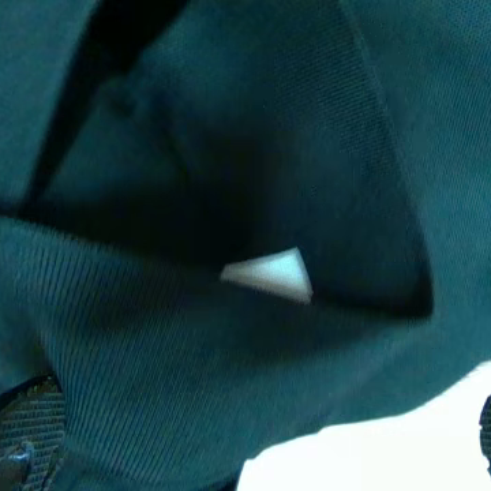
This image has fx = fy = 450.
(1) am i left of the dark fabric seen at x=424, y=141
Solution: Yep.
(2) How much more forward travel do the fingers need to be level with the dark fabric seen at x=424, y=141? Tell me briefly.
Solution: 7.3 centimetres along the approach axis.
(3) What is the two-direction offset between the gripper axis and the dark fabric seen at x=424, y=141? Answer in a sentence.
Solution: Move 4.9 centimetres to the right and 4.0 centimetres up.
